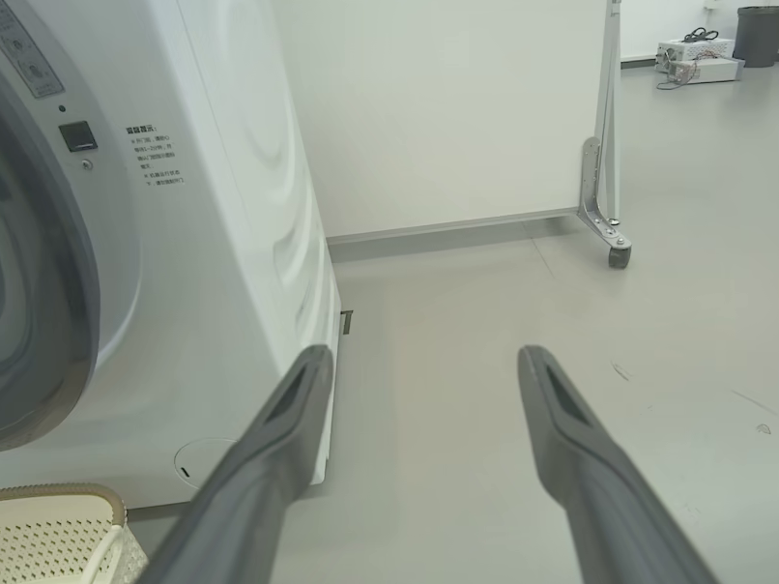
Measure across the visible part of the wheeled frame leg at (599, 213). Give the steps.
True size ≈ 25.7 cm
Opposite edges: (582, 157), (617, 268)
Apparent size = √((617 - 582)² + (268 - 157)²) = 116 px
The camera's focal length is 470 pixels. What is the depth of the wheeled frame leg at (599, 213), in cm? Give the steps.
Distance from the camera = focal length · true size / apparent size = 470 · 25.7 / 116 = 104.1 cm
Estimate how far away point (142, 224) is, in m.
0.374
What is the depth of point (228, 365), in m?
0.466
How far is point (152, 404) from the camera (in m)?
0.488
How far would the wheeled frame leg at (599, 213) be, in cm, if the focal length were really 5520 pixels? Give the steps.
Distance from the camera = focal length · true size / apparent size = 5520 · 25.7 / 116 = 1223.0 cm
